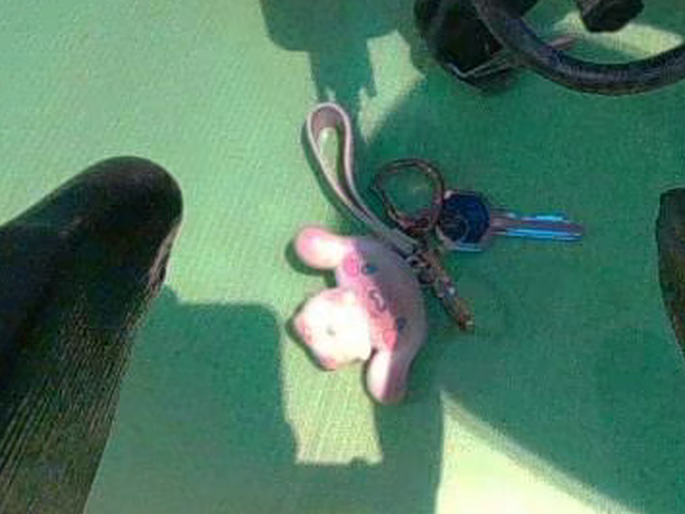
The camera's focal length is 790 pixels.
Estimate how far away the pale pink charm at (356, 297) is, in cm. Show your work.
Real size ~ 3.9 cm
Endpoints: (330, 368), (378, 240)
Apparent size = sqrt((378 - 330)**2 + (368 - 240)**2) = 137 px
Distance = focal length * real size / apparent size = 790 * 3.9 / 137 = 22.5 cm
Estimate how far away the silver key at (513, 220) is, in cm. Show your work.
Real size ~ 4.1 cm
Endpoints: (438, 220), (570, 220)
Apparent size = 570 - 438 = 132 px
Distance = focal length * real size / apparent size = 790 * 4.1 / 132 = 24.5 cm
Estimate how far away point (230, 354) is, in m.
0.229
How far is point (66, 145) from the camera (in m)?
0.267
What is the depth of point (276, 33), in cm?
28.4
